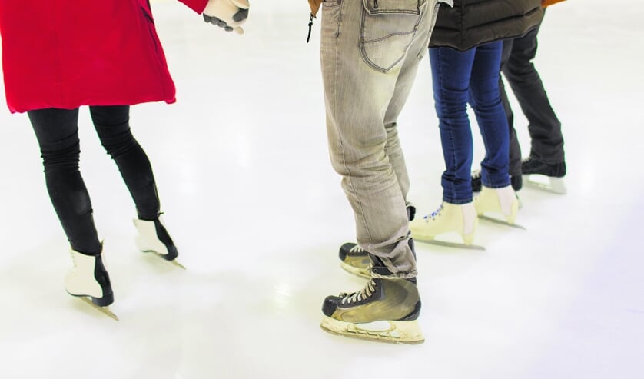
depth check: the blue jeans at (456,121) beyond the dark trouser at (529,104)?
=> no
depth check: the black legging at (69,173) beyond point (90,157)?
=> no
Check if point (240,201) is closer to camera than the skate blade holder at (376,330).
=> no
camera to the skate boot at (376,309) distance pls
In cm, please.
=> ~259.2cm
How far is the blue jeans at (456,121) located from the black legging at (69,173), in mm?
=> ~1277mm
